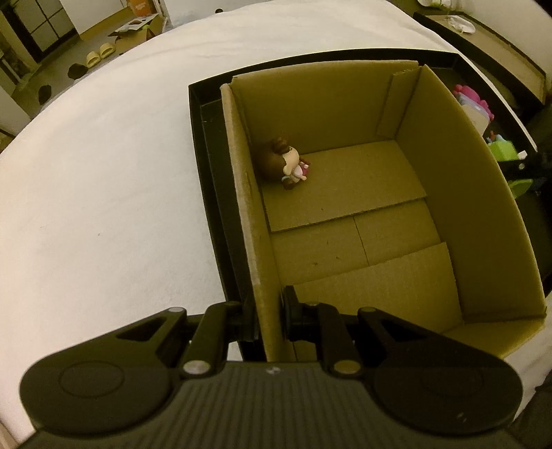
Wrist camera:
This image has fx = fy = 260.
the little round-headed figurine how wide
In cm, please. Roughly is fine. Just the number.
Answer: 4
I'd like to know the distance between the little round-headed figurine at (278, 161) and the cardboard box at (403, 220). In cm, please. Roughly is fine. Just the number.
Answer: 12
